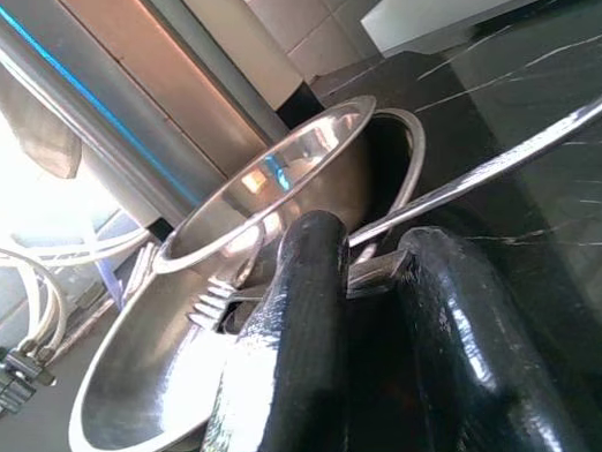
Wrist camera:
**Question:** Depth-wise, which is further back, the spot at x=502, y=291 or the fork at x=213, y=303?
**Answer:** the fork at x=213, y=303

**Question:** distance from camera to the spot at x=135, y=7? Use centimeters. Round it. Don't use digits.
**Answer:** twenty-six centimetres

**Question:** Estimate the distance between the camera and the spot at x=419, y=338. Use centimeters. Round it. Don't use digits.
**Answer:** seven centimetres

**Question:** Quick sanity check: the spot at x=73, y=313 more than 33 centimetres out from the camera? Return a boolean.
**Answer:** true

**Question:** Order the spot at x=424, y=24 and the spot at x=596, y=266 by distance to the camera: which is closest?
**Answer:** the spot at x=596, y=266

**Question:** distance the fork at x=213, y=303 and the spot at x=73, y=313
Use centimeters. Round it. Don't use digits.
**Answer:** thirty-eight centimetres

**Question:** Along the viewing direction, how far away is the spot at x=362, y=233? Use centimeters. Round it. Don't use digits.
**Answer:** thirteen centimetres

